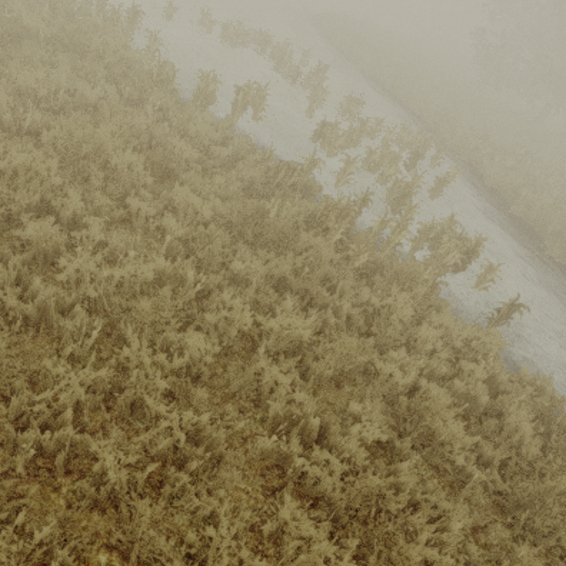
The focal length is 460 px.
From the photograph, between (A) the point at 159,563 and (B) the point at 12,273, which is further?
(B) the point at 12,273

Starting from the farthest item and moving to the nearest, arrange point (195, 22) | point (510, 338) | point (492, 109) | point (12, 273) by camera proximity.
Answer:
point (492, 109) → point (195, 22) → point (510, 338) → point (12, 273)

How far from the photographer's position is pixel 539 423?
18.5 feet

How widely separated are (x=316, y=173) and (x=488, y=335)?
4.93 metres

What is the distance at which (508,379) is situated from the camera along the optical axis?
20.5 feet

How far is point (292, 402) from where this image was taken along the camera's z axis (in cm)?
416

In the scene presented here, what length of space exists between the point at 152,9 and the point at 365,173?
31.6 ft

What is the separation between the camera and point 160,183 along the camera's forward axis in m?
6.71

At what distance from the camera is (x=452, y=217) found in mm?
8712

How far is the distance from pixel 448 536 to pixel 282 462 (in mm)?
1520

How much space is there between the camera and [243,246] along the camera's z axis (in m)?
5.97

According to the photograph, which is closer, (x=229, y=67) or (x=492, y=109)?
(x=229, y=67)

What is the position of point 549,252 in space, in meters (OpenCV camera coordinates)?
(6.98, -0.80, 12.17)

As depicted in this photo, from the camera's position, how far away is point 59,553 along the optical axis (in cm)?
259

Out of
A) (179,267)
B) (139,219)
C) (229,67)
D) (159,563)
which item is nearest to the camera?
(159,563)

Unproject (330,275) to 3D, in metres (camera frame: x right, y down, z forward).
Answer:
(0.61, -0.10, 5.89)

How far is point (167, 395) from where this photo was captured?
411cm

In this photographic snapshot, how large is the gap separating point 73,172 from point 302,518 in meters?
4.94

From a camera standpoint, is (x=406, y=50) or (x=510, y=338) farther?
(x=406, y=50)

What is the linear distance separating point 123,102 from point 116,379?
5.65 m

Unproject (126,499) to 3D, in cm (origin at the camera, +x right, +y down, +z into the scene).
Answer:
(-107, 147, 307)

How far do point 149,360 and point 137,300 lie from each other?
1041 millimetres

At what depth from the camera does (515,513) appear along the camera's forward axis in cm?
467
